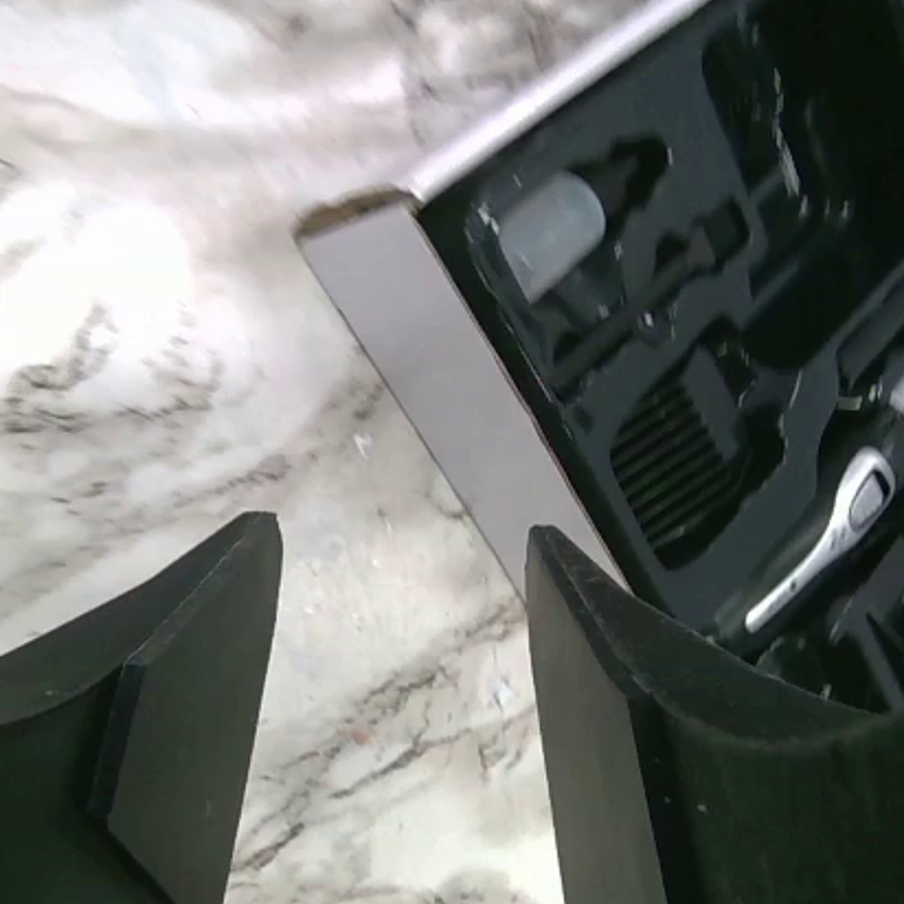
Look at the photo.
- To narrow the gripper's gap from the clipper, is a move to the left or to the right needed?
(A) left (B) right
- (B) right
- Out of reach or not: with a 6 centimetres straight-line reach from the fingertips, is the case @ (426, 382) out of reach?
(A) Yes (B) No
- (A) Yes
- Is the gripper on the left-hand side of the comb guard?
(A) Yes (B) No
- (A) Yes
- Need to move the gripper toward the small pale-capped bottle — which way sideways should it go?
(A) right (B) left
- (A) right
